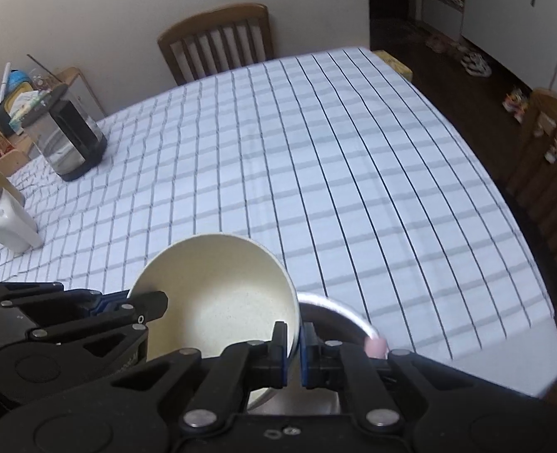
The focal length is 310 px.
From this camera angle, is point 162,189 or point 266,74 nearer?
point 162,189

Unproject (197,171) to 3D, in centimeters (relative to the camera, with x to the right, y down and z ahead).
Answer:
(-13.0, -9.0, 48.4)

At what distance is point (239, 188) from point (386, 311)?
0.865 feet

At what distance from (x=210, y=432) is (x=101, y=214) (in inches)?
20.69

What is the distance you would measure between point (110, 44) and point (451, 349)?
1465 mm

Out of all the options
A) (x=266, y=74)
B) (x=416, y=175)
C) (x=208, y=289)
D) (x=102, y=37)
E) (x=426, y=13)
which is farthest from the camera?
(x=426, y=13)

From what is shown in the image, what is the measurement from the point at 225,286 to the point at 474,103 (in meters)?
2.102

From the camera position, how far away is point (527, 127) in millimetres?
574

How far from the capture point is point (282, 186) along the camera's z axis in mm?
434

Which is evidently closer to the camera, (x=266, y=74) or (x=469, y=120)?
(x=266, y=74)

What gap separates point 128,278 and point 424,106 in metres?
0.565

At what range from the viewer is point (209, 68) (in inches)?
47.57

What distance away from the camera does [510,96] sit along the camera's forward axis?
149.6 cm

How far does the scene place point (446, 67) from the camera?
187.8 centimetres

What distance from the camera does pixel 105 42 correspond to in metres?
0.984

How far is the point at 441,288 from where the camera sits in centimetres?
31.0

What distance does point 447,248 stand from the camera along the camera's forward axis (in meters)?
0.336

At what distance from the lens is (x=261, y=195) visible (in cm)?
43.1

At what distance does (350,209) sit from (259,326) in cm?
25.6

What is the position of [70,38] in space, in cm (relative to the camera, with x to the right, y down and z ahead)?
(-87.6, -81.3, 90.4)

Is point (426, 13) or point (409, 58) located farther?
point (426, 13)

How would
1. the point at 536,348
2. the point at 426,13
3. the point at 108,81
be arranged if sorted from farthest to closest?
the point at 426,13 > the point at 108,81 > the point at 536,348

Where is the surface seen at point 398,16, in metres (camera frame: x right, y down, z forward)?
(1.152, -2.147, 2.427)
